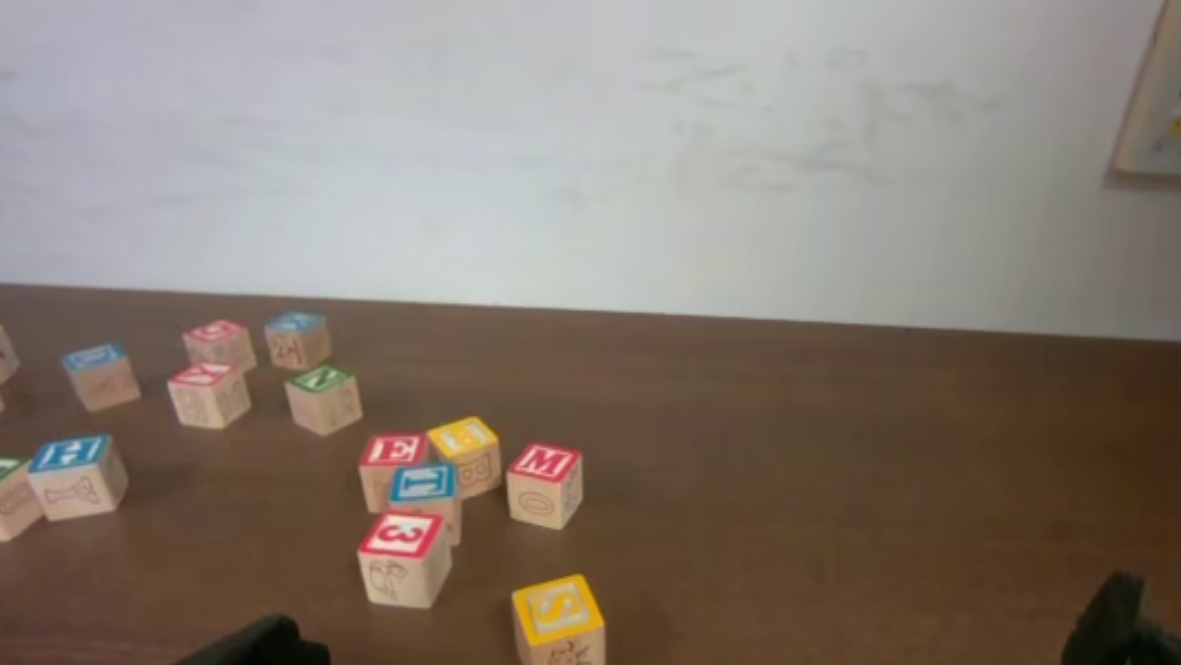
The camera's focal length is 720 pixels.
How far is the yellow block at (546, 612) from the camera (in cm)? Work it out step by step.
Real span ~ 3.0 cm
Edges: (520, 620), (592, 600)
Apparent span = sqrt((592 - 520)**2 + (620 - 600)**2) = 75 px
Distance from the camera = focal length * real span / apparent span = 720 * 3.0 / 75 = 28.8 cm
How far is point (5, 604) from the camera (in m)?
0.32
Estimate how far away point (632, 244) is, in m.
0.60
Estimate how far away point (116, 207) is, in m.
0.60
